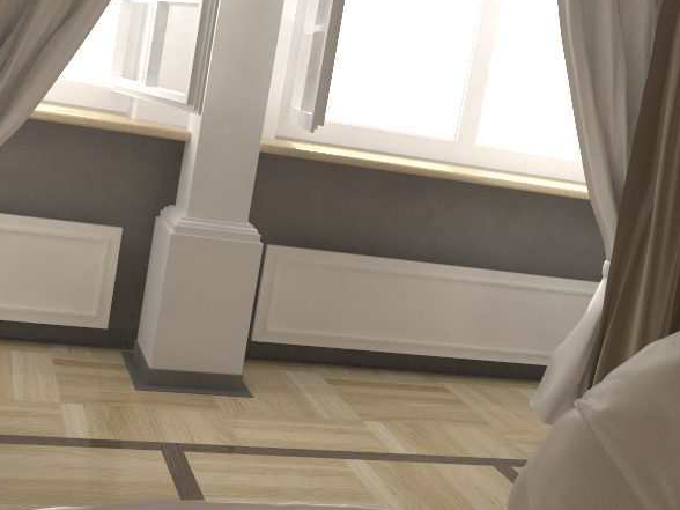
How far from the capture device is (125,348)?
3.59 metres

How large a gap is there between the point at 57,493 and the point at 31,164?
1.36 m

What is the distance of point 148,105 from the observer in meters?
3.47

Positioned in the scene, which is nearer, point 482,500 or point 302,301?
point 482,500

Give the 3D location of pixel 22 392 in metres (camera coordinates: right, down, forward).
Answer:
(-0.92, 0.40, 3.00)

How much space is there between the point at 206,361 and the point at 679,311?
5.13ft

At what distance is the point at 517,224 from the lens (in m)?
4.02

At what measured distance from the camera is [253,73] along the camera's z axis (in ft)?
10.5

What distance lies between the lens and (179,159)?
11.6 feet

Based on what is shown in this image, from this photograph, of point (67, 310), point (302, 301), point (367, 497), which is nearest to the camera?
point (367, 497)

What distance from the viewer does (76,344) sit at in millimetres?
3539

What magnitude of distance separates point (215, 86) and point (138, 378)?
964 mm

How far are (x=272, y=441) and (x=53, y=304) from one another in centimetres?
94

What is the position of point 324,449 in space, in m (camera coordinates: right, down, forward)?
(-0.05, 0.56, 2.99)

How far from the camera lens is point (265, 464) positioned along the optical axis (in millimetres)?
2796

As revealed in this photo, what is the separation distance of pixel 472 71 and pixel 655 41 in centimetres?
92

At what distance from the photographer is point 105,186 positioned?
3.48 meters

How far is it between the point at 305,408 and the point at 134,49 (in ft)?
4.47

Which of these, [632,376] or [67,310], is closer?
[632,376]

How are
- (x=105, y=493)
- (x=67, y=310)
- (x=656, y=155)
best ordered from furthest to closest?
(x=67, y=310) → (x=656, y=155) → (x=105, y=493)

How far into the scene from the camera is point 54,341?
352cm

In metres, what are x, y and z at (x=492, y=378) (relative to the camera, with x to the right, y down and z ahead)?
(0.60, 0.49, 4.08)

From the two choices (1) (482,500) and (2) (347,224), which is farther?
(2) (347,224)
